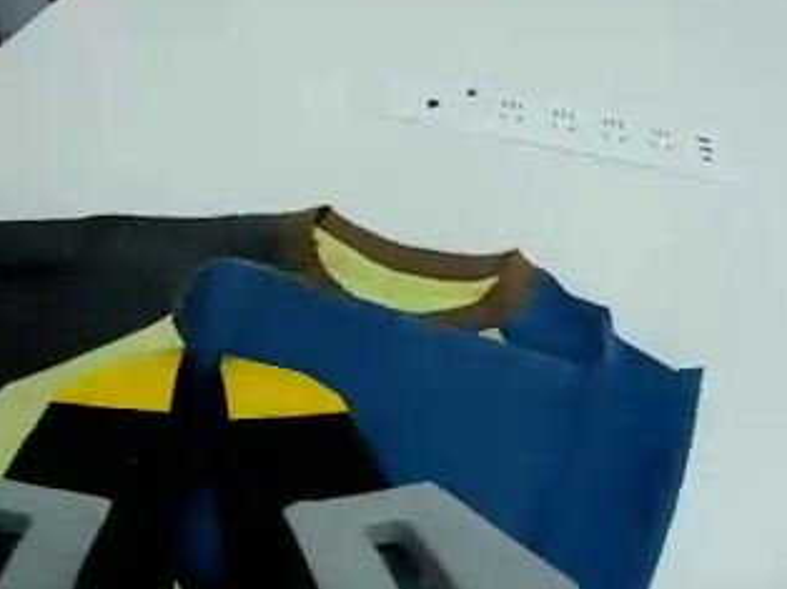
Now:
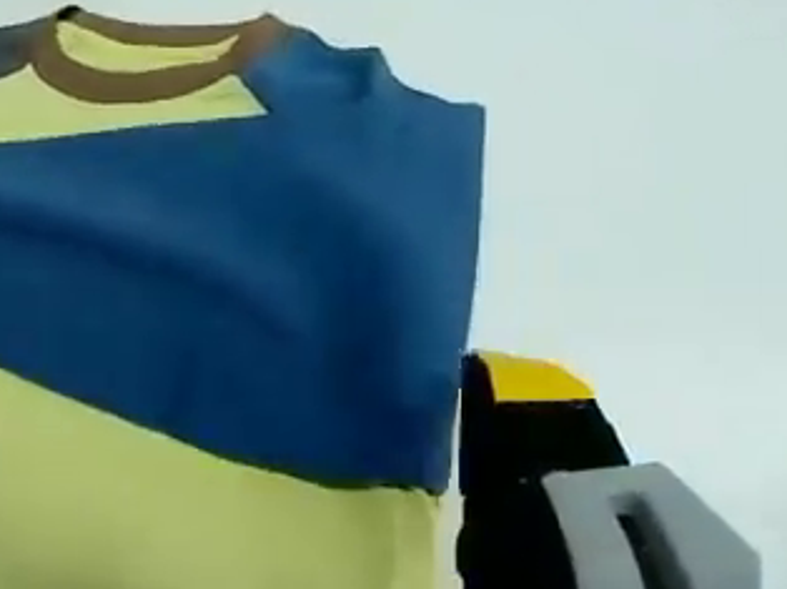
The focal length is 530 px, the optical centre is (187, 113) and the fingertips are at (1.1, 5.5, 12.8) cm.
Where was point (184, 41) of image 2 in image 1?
[439, 272]
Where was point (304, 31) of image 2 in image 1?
[546, 275]
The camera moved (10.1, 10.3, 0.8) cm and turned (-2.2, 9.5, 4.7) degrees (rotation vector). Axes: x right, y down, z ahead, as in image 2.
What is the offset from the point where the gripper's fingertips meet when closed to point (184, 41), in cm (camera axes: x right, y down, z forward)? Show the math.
Match in image 1: (439, 272)
Lens distortion: too large to triangulate
Estimated depth ≈ 26.6 cm
Right of the camera = (x - centre x) · depth / focal length = (184 - 187) · 26.6 / 530 = -0.2 cm
Down from the camera = (y - centre y) · depth / focal length = (41 - 113) · 26.6 / 530 = -3.6 cm
Offset = (right, down, depth) - fingertips = (-0.2, -3.6, 26.6) - (1.1, 5.5, 12.8) = (-1.3, -9.1, 13.8) cm
Would closing now pinch that exact spot? no
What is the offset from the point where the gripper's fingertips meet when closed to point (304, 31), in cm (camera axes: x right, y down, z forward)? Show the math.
Match in image 1: (546, 275)
Lens distortion: too large to triangulate
Estimated depth ≈ 25.2 cm
Right of the camera ≈ 5.7 cm
Down from the camera ≈ -4.0 cm
Offset = (right, down, depth) - fingertips = (5.7, -4.0, 25.2) - (1.1, 5.5, 12.8) = (4.6, -9.5, 12.4) cm
Would closing now pinch that exact spot? no
